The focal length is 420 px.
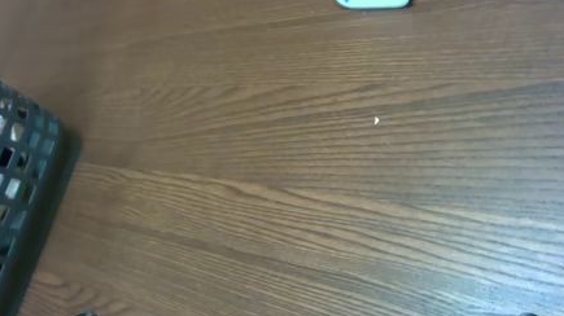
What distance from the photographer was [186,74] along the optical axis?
1.960 ft

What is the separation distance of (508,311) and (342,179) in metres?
0.18

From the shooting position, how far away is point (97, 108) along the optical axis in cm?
68.4

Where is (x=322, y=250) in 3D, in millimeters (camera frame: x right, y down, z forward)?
(39, 88, 392)

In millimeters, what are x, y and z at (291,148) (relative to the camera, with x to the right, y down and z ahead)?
(11, -10, 455)

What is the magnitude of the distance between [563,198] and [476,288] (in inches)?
3.72

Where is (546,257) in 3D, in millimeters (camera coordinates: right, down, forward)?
(197, 73, 296)

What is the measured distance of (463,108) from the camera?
14.69 inches

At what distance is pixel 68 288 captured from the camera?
0.56 meters

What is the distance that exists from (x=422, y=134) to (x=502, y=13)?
5.38 inches

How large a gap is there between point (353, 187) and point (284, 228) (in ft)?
0.27

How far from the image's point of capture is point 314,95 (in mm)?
467

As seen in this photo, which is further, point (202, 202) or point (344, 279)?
point (202, 202)

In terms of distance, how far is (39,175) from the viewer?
603 mm

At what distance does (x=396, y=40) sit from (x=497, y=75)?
0.11m

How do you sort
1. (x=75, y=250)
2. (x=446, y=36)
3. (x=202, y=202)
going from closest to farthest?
(x=446, y=36) < (x=202, y=202) < (x=75, y=250)

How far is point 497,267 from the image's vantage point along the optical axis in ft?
1.02

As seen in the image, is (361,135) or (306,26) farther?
(306,26)

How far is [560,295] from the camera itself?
282mm

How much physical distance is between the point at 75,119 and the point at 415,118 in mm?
554

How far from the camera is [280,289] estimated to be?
1.307ft

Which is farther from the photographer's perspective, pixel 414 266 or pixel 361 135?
pixel 361 135

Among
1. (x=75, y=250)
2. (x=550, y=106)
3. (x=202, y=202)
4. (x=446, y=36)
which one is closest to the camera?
(x=550, y=106)
